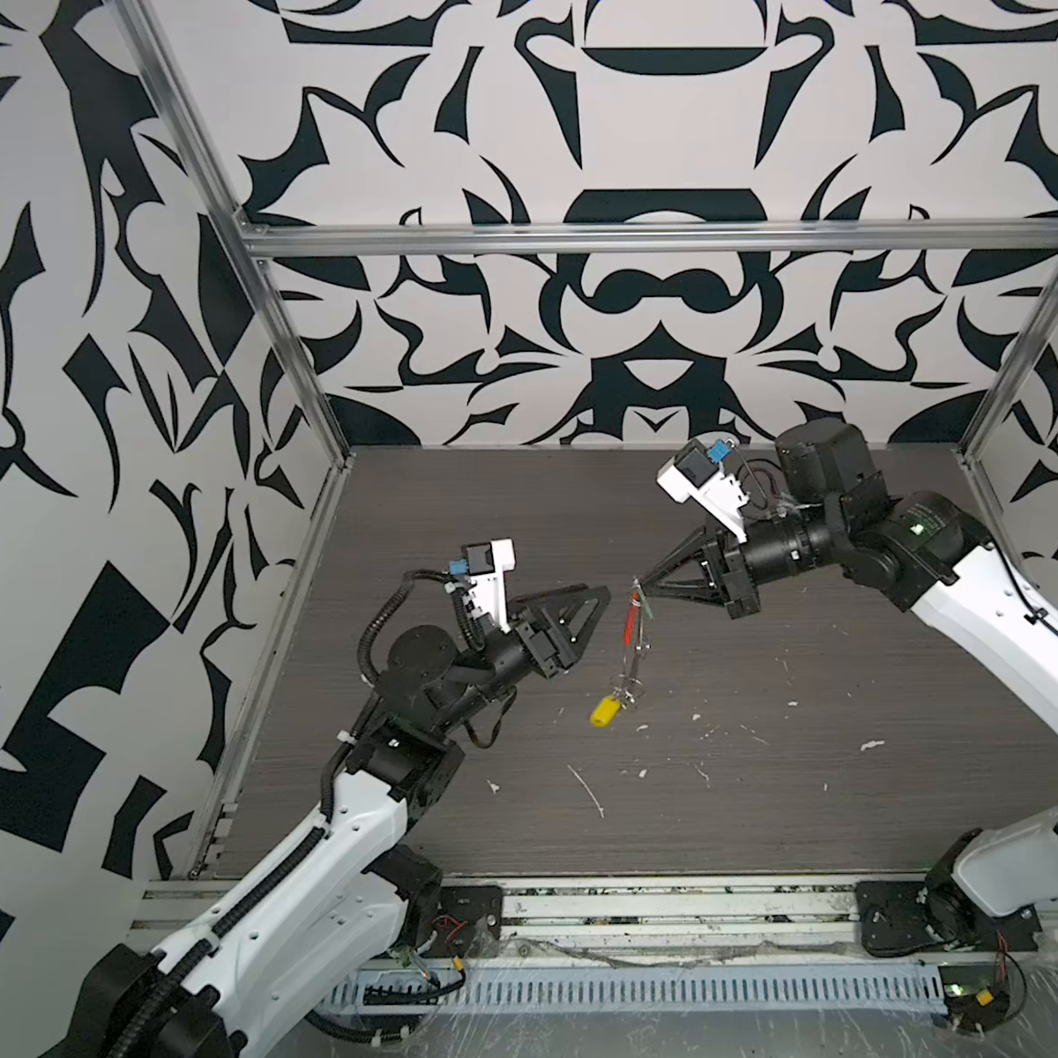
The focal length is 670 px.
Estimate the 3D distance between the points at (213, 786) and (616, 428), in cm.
82.5
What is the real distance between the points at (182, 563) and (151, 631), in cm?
9.5
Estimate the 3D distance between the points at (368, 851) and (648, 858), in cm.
37.7
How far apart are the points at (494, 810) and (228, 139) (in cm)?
92.4
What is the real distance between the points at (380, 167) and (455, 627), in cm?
64.5
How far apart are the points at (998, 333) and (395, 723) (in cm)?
108.0
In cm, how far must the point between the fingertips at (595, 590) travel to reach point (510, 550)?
10.6
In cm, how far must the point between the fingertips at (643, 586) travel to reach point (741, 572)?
10.7
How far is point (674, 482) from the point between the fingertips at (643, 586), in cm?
11.2
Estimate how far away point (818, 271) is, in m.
1.01
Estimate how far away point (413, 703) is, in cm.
54.6
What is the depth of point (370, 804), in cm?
54.0
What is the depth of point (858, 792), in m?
0.85
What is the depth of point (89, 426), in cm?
71.2
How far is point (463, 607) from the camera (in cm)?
63.1
